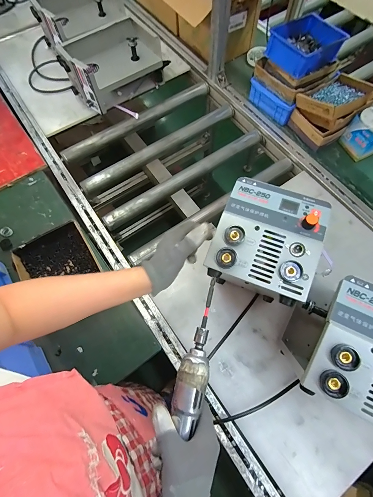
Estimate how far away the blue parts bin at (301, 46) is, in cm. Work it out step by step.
Edge pixels: (274, 26), (331, 62)
Physical size ≈ 19.6 cm
Apparent size = √((331 - 274)² + (62 - 26)²) = 67 px
Focal length ≈ 260 px
Depth = focal length × physical size / apparent size = 260 × 19.6 / 67 = 76.1 cm
